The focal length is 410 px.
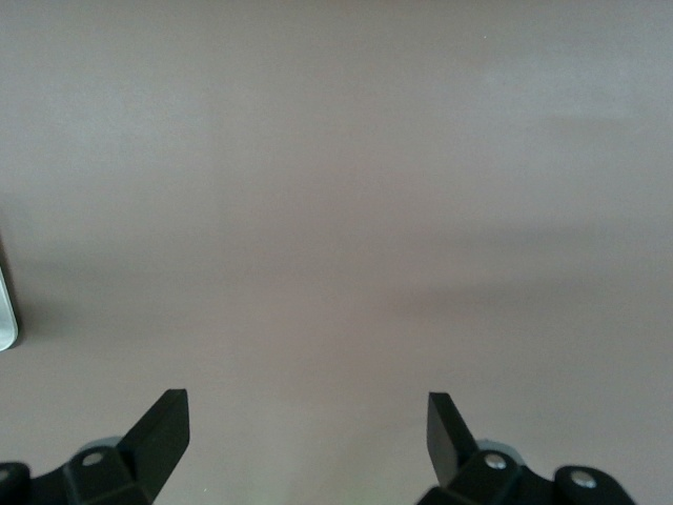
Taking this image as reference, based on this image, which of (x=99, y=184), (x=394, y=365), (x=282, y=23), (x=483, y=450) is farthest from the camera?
(x=394, y=365)

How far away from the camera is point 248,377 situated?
0.605 m

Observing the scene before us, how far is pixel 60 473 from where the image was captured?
0.346ft

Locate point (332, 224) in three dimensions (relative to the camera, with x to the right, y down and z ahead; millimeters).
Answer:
(-9, -40, 557)

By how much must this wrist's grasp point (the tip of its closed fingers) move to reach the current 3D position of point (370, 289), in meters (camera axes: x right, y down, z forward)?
(0.056, -0.009, 0.416)

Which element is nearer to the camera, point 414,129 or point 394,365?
point 414,129

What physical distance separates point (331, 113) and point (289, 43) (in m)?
0.098

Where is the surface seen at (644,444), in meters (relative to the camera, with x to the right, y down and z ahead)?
(0.494, 0.309, 0.654)

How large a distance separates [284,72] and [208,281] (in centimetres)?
29.7

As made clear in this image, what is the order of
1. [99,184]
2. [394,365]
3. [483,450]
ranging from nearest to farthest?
[483,450], [99,184], [394,365]

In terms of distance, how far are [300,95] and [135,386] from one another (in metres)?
0.482

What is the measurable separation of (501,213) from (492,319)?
0.514ft

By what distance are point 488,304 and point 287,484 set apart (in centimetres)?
42.7

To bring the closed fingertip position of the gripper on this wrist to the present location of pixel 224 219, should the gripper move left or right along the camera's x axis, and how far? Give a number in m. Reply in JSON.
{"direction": "left", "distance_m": 0.144}

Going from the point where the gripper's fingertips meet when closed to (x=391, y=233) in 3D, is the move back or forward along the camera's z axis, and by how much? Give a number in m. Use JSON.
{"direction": "forward", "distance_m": 0.399}

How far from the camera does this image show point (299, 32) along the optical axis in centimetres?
50.0

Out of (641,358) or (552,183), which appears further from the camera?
(641,358)

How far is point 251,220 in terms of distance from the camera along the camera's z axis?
552 mm

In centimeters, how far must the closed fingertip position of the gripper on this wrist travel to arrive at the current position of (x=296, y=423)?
50.7

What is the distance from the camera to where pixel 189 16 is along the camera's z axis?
49.2 cm

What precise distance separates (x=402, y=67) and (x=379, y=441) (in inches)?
21.46

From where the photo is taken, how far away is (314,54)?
1.663 feet

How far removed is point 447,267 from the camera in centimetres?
57.6

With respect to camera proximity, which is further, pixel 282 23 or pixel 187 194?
pixel 187 194

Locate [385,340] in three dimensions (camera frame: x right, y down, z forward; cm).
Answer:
(6.8, 12.7, 59.9)

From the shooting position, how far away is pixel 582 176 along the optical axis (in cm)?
55.3

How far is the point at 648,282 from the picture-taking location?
591 mm
